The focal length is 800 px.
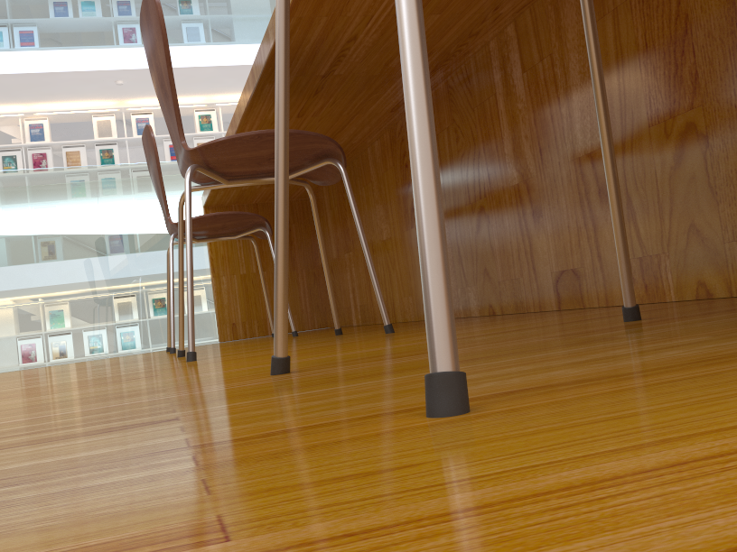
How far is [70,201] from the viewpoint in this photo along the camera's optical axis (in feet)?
10.4

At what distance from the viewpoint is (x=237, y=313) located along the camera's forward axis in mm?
3280

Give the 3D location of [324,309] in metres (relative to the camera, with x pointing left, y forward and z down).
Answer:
(0.18, 3.38, 0.14)

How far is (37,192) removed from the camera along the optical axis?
312cm

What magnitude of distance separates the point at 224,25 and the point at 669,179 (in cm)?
790

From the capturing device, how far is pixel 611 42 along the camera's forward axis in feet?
4.04

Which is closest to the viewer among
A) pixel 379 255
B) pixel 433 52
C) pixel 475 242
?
pixel 433 52

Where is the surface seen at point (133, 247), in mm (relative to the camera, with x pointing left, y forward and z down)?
(944, 3226, -114)

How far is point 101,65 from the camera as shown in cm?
791

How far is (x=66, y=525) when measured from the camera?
0.21 m

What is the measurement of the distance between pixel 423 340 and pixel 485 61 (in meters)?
0.86

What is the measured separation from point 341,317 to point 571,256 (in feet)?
5.81

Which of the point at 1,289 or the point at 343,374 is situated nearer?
the point at 343,374

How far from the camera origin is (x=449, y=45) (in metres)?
1.61

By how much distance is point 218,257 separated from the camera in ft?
10.7

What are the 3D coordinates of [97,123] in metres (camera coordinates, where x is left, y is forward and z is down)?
(3.03, 9.01, -1.72)

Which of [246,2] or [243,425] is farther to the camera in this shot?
[246,2]

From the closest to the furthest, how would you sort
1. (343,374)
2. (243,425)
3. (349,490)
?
(349,490) → (243,425) → (343,374)

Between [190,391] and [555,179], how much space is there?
968mm

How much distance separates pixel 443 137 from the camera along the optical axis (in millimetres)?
1919

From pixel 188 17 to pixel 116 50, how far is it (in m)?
0.84

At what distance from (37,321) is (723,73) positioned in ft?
8.94

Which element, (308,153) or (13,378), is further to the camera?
(13,378)
